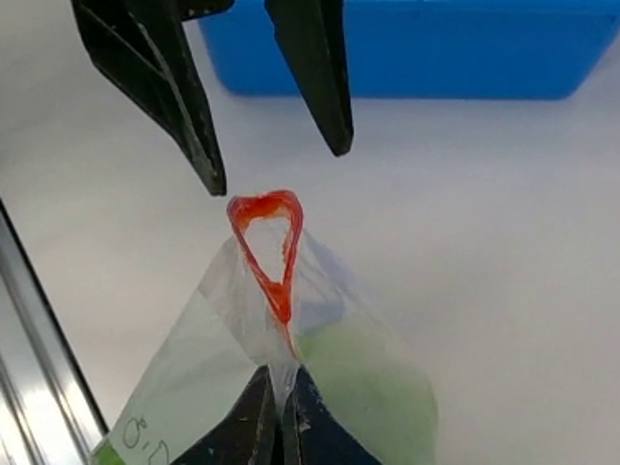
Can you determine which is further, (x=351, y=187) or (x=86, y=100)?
(x=86, y=100)

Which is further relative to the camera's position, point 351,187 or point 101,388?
point 351,187

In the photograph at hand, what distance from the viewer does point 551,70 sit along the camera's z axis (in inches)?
22.36

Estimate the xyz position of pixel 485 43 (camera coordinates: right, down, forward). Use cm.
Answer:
(14.1, -15.1, 53.8)

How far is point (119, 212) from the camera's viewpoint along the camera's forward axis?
53.2cm

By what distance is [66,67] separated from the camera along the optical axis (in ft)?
2.07

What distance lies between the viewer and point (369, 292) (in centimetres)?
49.3

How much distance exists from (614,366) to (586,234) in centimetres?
11.5

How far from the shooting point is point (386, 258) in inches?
20.08

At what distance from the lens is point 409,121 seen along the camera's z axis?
594 millimetres

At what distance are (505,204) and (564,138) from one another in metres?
0.10

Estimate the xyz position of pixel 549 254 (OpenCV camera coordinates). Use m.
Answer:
(0.189, 0.018, 0.515)

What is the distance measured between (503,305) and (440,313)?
4.9cm

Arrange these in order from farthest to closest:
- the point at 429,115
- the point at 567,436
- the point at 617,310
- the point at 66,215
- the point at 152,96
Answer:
the point at 429,115 > the point at 66,215 > the point at 617,310 > the point at 567,436 > the point at 152,96

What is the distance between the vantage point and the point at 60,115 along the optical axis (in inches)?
23.40

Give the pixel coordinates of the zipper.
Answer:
(268,244)

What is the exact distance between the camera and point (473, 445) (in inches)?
16.77

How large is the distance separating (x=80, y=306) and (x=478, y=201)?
1.080ft
